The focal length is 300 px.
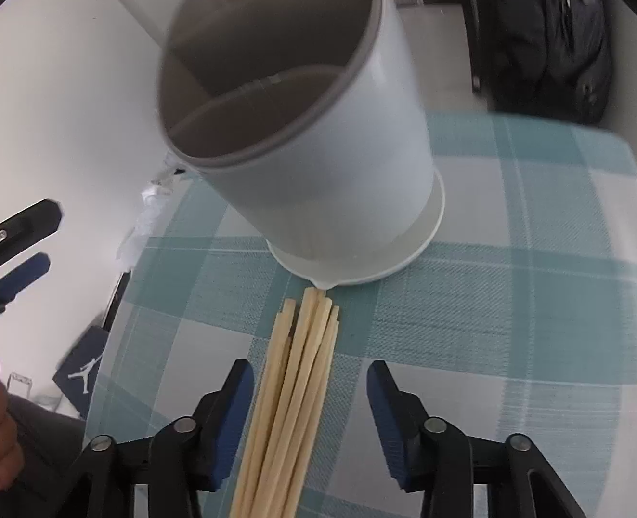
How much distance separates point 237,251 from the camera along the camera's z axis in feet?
0.702

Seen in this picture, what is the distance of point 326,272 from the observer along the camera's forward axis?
0.152 metres

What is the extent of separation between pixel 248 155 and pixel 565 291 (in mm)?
162

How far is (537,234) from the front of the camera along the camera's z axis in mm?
138

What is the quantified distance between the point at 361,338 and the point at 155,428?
6.30 inches

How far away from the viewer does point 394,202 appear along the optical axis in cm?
12.1

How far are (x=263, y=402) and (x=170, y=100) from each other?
0.162m

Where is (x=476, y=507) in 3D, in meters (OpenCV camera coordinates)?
(0.074, 0.110, 0.085)

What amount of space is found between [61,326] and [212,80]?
38.65 inches

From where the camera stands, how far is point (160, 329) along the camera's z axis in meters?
0.206

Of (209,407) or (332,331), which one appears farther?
(332,331)

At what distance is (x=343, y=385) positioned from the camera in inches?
5.50

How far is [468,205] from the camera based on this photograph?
165mm

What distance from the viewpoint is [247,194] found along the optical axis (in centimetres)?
10.7

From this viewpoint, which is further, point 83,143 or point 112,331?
point 83,143

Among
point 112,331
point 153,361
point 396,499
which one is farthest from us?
point 112,331

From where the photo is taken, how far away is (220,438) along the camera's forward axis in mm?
68

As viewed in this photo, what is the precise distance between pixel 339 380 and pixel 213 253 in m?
0.140

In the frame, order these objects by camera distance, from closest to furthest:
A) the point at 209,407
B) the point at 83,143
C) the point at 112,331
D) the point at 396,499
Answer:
1. the point at 209,407
2. the point at 396,499
3. the point at 112,331
4. the point at 83,143

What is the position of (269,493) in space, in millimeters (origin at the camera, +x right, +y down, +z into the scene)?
(-25, 118, 115)

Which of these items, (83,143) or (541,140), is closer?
(541,140)

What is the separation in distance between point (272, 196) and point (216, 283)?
0.404 ft

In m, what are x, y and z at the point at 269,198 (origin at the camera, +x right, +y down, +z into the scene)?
(-0.018, -0.022, 0.106)
